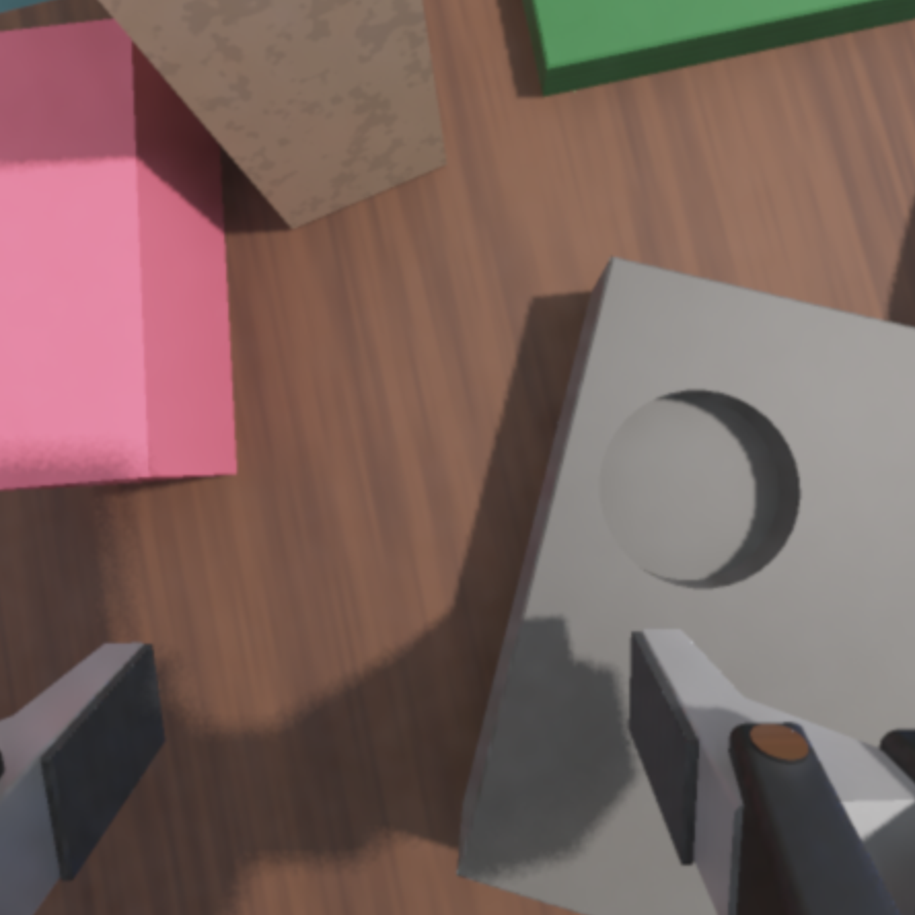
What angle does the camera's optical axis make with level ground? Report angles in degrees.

87°

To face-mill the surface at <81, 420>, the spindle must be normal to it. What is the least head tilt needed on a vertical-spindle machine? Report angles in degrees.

0°

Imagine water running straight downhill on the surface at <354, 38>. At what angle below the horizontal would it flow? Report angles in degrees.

90°

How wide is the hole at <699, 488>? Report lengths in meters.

0.032 metres

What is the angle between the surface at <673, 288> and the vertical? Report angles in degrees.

90°

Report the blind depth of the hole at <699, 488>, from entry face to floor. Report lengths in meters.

0.008 metres

